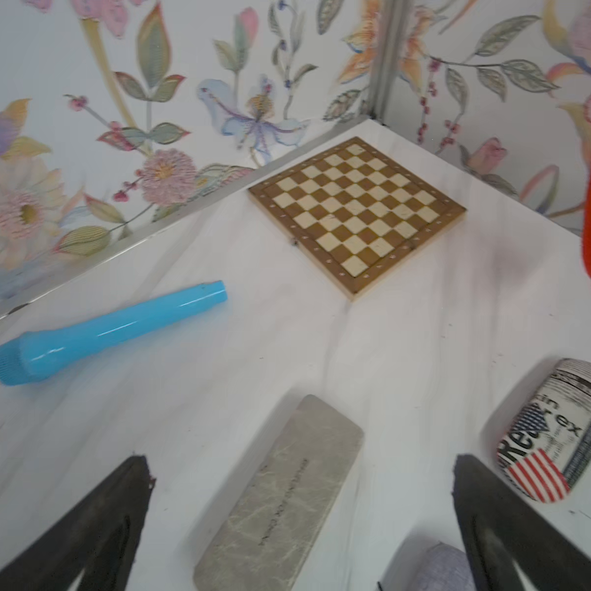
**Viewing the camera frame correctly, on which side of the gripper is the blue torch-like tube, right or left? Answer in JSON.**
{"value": "left"}

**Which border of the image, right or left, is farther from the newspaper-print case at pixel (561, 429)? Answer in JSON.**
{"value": "left"}

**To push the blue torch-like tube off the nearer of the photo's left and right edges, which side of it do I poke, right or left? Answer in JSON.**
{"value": "right"}

